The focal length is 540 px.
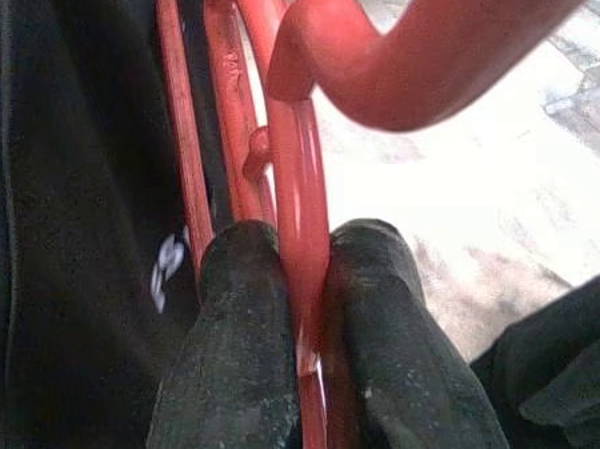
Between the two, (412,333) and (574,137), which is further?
(574,137)

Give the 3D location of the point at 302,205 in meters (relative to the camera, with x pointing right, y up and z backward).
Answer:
(0.000, 0.003, -0.081)

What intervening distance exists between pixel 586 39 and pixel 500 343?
71.8cm

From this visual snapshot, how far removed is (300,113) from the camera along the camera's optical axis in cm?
8.0

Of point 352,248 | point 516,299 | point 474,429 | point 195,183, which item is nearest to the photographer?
point 474,429

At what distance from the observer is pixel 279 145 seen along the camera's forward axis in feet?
0.267

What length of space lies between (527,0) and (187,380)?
0.053 meters

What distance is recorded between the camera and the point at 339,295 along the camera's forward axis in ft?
0.246

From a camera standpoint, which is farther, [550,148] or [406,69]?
[550,148]

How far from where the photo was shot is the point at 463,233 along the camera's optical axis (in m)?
0.882

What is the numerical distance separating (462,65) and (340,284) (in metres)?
0.034

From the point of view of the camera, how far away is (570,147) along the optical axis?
0.971m

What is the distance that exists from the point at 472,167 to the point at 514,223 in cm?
12.4

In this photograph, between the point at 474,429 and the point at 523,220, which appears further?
the point at 523,220

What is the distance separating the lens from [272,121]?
0.265ft

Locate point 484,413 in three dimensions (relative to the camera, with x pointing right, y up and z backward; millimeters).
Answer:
(20, -21, -60)

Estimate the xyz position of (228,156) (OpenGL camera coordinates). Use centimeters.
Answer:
(-1.6, 1.5, -12.1)

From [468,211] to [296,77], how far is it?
2.873ft

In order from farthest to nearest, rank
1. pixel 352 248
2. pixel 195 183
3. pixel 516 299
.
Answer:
pixel 516 299 → pixel 195 183 → pixel 352 248

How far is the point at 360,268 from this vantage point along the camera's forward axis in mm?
76

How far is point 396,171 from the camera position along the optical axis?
947mm

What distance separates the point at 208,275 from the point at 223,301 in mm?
11

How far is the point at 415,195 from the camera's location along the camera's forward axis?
3.024ft
